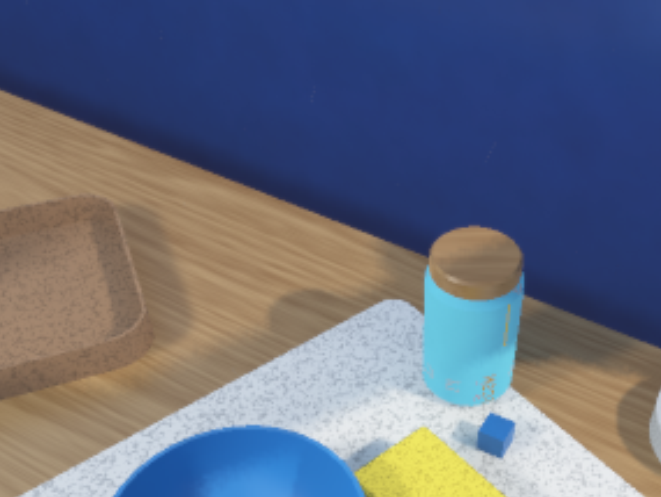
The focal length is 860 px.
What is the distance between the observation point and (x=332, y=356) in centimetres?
63.7

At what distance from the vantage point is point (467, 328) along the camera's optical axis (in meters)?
0.538

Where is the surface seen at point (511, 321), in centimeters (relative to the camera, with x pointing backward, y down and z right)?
(-54.5, 4.7, 11.7)

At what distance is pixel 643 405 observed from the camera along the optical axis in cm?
58.1

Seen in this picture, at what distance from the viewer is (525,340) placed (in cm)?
64.0

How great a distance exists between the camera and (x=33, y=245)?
0.755 meters

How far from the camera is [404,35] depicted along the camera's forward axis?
88.6 centimetres

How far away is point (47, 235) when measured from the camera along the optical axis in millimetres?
765

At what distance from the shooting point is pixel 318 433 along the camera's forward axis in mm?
581

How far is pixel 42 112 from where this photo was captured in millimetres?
928
